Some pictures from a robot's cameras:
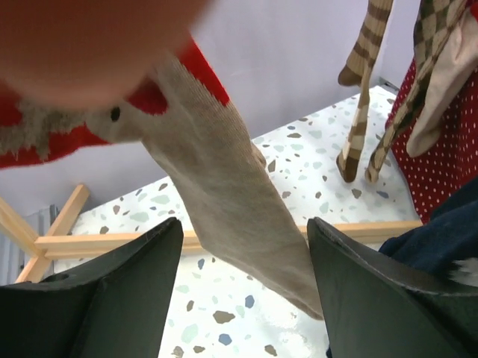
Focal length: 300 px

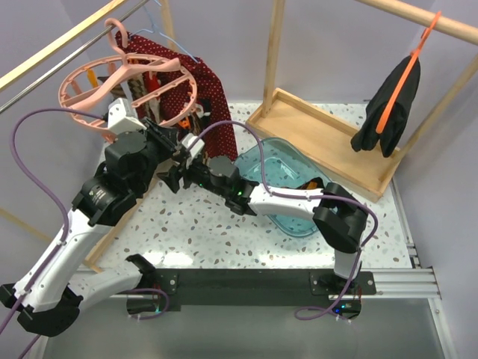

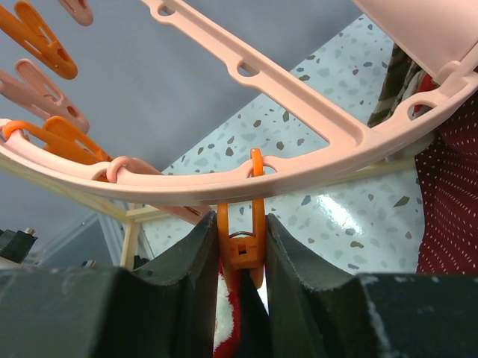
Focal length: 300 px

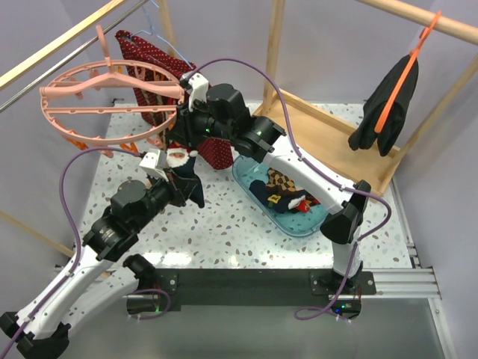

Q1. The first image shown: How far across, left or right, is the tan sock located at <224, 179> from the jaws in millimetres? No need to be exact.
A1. 7 mm left to line up with the tan sock located at <224, 179>.

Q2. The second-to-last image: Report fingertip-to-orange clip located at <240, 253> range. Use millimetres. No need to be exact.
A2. Looks like 29 mm.

